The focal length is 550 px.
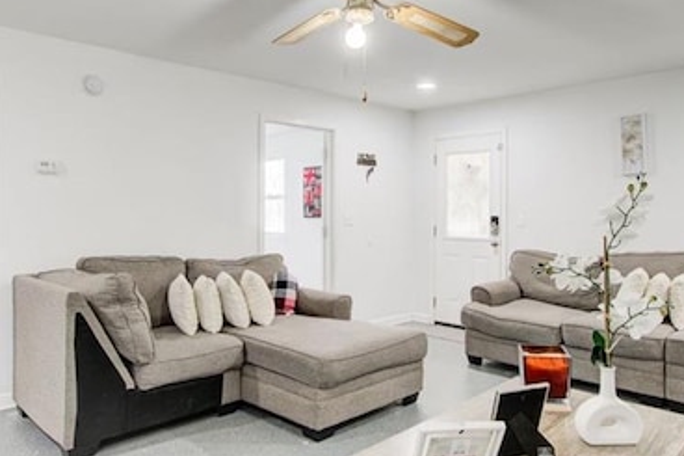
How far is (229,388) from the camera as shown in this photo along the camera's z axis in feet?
11.1

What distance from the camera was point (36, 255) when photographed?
3.61 metres

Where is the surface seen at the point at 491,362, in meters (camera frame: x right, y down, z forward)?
(1.24, 1.10, 4.58)

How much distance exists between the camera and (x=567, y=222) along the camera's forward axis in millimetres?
4997

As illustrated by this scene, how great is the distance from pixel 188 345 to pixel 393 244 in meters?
3.21

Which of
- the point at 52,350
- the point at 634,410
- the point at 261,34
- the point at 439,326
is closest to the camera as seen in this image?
the point at 634,410

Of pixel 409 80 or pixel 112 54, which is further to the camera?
pixel 409 80

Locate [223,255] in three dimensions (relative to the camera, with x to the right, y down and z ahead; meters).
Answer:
(-0.95, 0.22, 4.53)

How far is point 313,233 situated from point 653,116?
346 cm

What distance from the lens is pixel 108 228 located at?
3906 millimetres

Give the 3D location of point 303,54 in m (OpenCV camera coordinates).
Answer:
(-0.27, -1.25, 3.98)

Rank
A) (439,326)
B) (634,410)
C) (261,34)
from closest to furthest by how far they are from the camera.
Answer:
(634,410) → (261,34) → (439,326)

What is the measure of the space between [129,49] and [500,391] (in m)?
3.48

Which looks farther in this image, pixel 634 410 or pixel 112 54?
pixel 112 54

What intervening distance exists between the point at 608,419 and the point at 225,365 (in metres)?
2.20

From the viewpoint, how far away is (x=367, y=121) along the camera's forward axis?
5.70 metres

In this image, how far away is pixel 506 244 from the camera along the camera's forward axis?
17.9 ft

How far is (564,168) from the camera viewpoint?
502cm

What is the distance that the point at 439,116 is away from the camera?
236 inches

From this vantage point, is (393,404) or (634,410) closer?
(634,410)

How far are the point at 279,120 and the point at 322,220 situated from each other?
3.82 ft

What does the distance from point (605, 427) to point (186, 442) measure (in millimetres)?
2201

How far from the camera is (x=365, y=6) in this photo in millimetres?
2248
